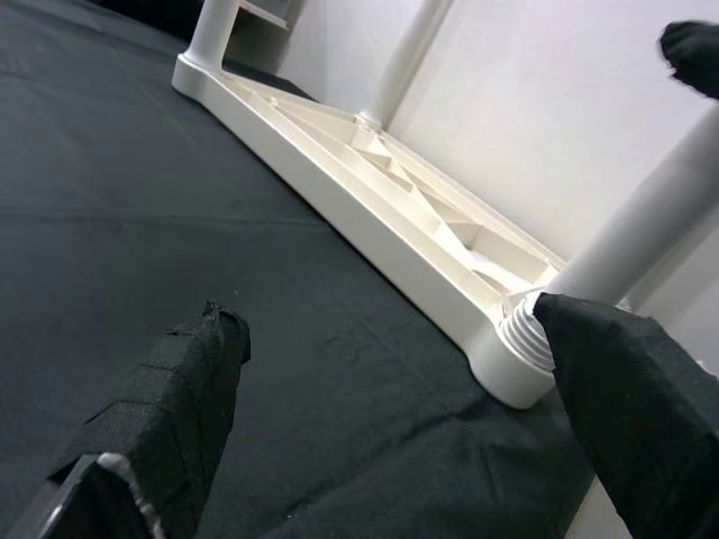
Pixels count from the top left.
**Question:** Tell me the distance between the surface at x=135, y=48 and the surface at x=164, y=201. Answer in millimeters. Roughly is fine.
**Answer:** I get 397 mm.

**Question:** farther from camera: the surface at x=630, y=512 or the surface at x=348, y=498?
**Answer:** Probably the surface at x=348, y=498.

**Question:** How far are the surface at x=348, y=498 and the surface at x=321, y=510 from each other, in millimeters? Roughly is fine.
**Answer:** Estimated: 15 mm.

**Question:** Of the surface at x=224, y=392 and the surface at x=164, y=201, which sits deeper in the scene?
**Answer:** My answer is the surface at x=164, y=201.

**Question:** What is the true 3D distance from the surface at x=224, y=392 to the surface at x=630, y=512, in millimeters? Roughly is fine.
**Answer:** My estimate is 72 mm.

**Question:** In this picture, how far from the camera is the surface at x=321, y=510, in millimeters? Roughly is fine.
**Answer:** The depth is 182 mm.

**Question:** In terms of depth, which comes first from the camera: the surface at x=537, y=202 or the surface at x=135, y=48?
**Answer:** The surface at x=135, y=48 is nearer the lens.

